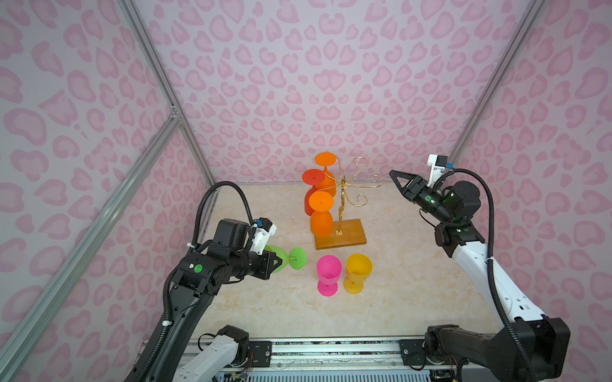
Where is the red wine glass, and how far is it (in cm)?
(314, 177), 77.8 cm
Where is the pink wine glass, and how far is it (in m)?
(329, 267), 0.820 m
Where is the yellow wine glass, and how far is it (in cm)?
(359, 266), 80.4 cm
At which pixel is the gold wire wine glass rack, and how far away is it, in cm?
(344, 183), 78.8 cm
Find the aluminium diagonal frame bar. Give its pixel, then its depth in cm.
(60, 279), 50.4 cm
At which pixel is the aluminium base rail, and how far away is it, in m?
(365, 357), 0.746 m
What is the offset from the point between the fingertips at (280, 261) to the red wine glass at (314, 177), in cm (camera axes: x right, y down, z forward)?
9.5, -25.0, 10.0
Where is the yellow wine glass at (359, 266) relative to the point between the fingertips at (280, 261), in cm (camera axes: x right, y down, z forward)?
24.7, 4.7, 12.6
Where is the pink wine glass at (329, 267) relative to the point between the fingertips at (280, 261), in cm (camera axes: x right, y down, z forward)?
14.5, 5.4, 14.2
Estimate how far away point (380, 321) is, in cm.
81.2
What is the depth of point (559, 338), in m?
0.390
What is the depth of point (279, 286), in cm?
88.7
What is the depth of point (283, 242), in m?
1.019
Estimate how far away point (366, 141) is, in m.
1.083
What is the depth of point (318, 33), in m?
0.778
